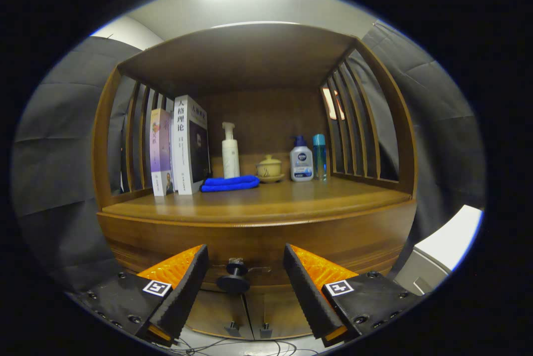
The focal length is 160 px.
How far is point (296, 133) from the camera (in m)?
0.486
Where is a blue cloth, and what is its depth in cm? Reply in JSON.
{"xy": [230, 183], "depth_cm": 36.5}
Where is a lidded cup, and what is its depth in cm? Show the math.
Location: (268, 168)
Opposite edges: (257, 170), (281, 167)
Size in pixels = √((281 - 257)² + (170 - 167)²) = 24 px
Actual size ≈ 6.5 cm
Depth = focal length × actual size / size in pixels = 160 × 6.5 / 24 = 43.3 cm
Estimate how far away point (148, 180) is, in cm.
36.2
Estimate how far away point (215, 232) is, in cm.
17.7
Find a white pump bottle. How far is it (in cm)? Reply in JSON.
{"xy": [230, 152], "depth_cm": 41.4}
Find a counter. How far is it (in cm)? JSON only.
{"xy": [326, 196], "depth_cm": 23.7}
